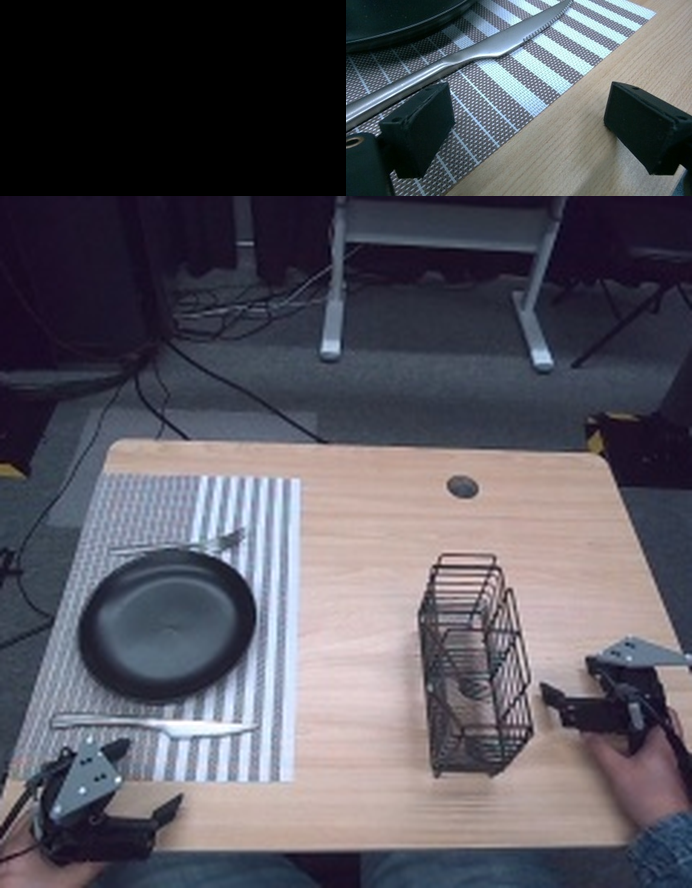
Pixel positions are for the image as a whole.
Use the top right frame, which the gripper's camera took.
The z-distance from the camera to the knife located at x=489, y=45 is 12.3 cm.
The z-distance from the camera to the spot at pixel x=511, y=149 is 9.0 cm.
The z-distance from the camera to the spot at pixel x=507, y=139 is 9.2 cm.
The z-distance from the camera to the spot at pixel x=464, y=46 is 13.0 cm.
